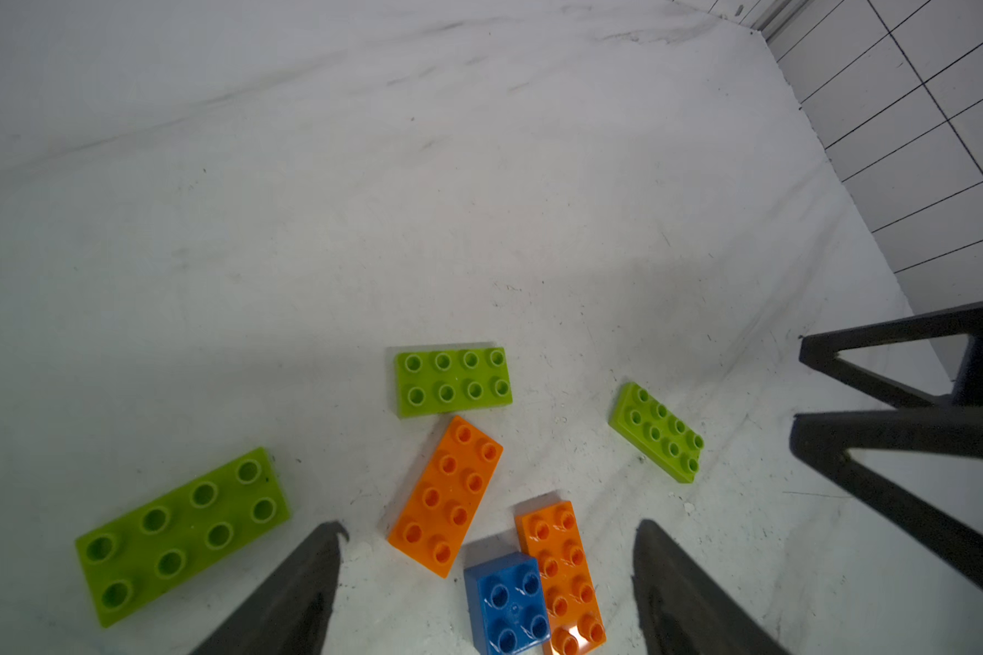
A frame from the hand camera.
Could you check if the blue brick at x=503, y=582 is to the left or right of the lime-green brick at x=187, y=529 in this image?
A) left B) right
B) right
The orange brick at x=437, y=515 is the target. Which way does the lime-green brick at x=187, y=529 have to move in the image to reach it, right or left?
A) left B) right
B) right
Considering only down and up in the image, which one backs the gripper off from the blue brick at x=503, y=582?
A) down B) up
B) up
